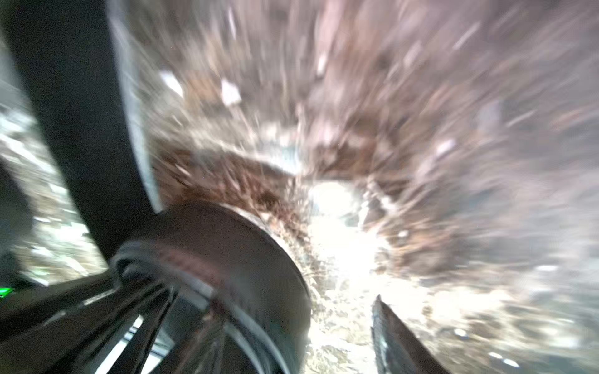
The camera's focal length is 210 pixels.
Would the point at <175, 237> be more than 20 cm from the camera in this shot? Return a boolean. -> false
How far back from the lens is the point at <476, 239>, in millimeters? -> 85 mm
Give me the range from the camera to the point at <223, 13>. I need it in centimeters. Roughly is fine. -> 8 cm
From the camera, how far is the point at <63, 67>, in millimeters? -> 93 mm
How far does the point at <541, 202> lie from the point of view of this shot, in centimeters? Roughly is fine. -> 7 cm
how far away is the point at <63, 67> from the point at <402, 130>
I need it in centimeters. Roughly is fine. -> 15 cm
